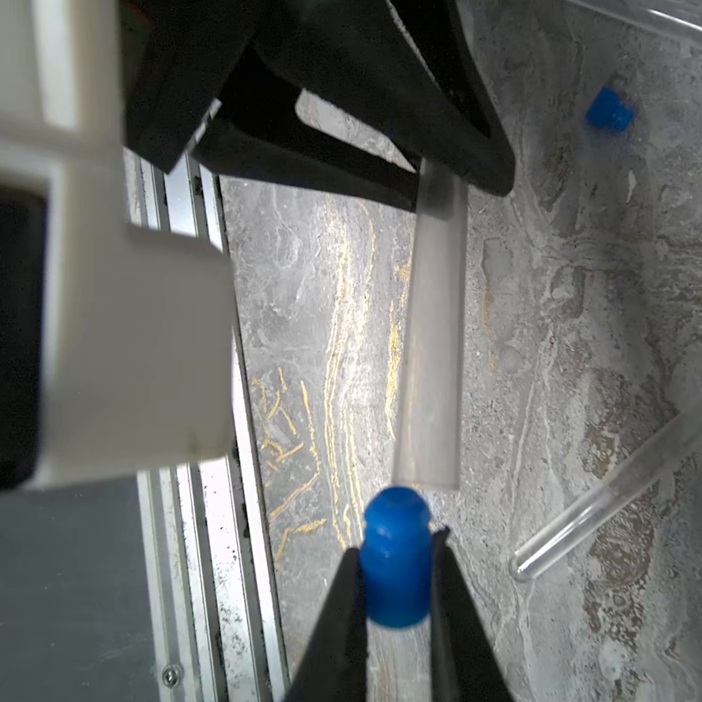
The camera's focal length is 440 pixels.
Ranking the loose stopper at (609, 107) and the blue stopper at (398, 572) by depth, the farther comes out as the loose stopper.
